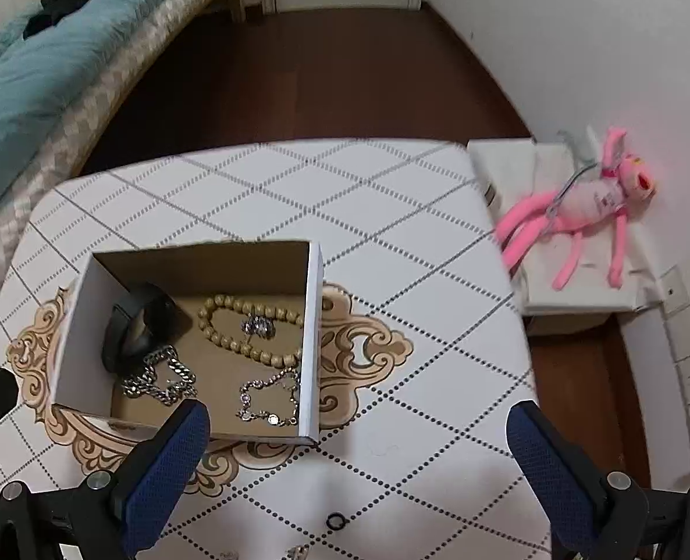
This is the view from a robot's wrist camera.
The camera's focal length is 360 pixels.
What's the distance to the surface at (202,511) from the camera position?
202 mm
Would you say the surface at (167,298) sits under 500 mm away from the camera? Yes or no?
yes
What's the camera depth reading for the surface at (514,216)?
610 mm
